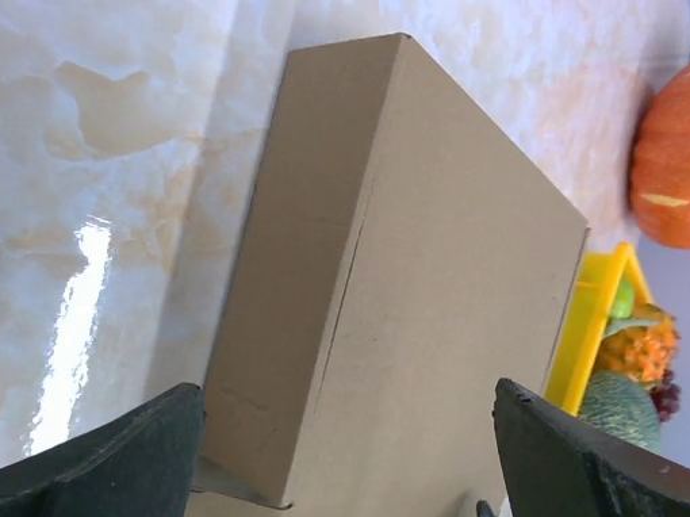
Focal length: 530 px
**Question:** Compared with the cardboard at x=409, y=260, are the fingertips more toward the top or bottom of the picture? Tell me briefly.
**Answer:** The fingertips are closer to the bottom edge than the cardboard at x=409, y=260.

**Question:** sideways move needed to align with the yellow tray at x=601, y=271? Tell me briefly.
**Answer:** Roughly 243 mm to the right for the yellow tray.

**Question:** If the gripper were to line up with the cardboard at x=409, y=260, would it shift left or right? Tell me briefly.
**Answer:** Right, as far as I can tell.

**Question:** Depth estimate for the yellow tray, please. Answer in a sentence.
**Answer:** The yellow tray sits about 501 mm away.

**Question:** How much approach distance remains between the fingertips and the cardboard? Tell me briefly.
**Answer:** Looks like 83 mm.

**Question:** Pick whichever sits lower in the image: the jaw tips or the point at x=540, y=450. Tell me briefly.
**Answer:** The point at x=540, y=450 is lower in the image.

